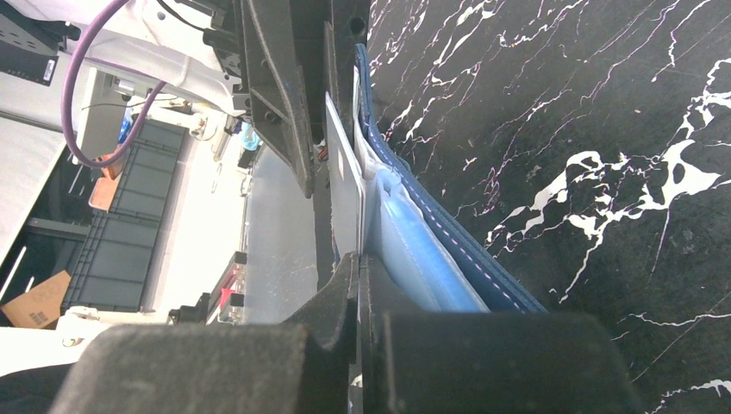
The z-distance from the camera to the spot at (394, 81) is 0.46 m.
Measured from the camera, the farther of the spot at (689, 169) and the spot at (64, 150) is the spot at (64, 150).
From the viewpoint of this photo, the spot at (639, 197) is 0.19 m away.
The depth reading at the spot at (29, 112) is 2.58 m.
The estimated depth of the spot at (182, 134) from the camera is 2.78 m.
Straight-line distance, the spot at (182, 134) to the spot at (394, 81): 2.75 m.
